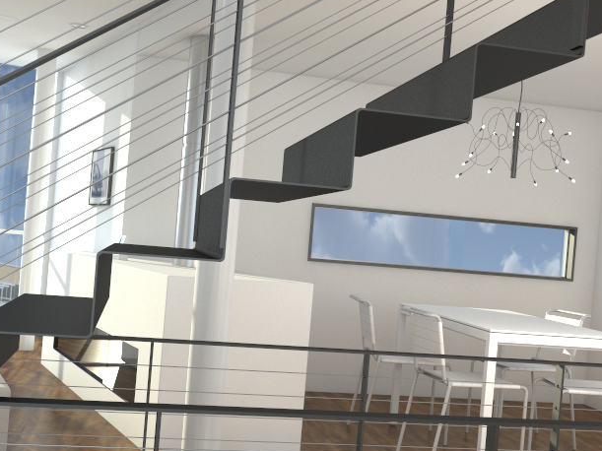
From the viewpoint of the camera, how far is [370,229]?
20.6 feet

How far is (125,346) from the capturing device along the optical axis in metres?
4.51

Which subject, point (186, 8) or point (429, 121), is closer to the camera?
point (429, 121)

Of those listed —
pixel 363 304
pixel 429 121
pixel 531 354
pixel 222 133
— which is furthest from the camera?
pixel 531 354

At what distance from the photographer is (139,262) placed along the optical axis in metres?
5.22

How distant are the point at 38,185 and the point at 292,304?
11.5ft

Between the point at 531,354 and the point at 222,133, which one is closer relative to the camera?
the point at 222,133

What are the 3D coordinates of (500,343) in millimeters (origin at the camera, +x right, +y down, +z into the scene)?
(890, 527, 3872)

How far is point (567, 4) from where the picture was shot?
6.49 feet

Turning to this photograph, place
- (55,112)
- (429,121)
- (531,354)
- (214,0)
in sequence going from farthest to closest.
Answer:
1. (55,112)
2. (531,354)
3. (214,0)
4. (429,121)

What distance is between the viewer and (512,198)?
6.39m

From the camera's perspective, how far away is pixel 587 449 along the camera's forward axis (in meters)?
4.90

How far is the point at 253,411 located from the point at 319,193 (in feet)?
1.77

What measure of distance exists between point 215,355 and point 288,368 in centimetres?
99

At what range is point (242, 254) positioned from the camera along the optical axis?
6034 millimetres

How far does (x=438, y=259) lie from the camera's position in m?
6.38

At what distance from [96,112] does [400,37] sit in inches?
116

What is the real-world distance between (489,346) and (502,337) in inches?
2.9

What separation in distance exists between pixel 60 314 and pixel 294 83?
4252mm

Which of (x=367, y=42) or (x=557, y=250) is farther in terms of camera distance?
(x=557, y=250)

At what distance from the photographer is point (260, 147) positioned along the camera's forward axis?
606 cm

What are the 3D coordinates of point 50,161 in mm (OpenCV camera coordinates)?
(-2276, -585, 8030)

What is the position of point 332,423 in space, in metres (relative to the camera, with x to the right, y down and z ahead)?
(0.18, 1.16, 5.06)
